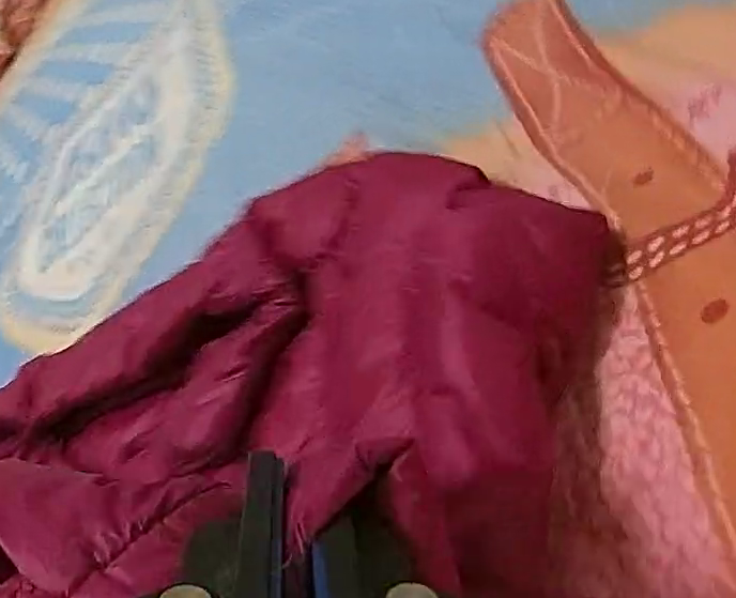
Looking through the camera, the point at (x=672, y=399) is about 15.3 cm away.
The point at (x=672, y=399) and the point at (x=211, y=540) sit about 11.6 cm from each other.
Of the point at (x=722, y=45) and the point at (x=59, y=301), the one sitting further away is the point at (x=59, y=301).
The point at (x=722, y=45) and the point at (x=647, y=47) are 2.9 cm apart.
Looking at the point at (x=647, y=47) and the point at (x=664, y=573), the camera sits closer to the point at (x=664, y=573).
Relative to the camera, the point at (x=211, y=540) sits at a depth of 10.1 cm.
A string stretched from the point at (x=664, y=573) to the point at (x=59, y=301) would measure 43.4 cm.
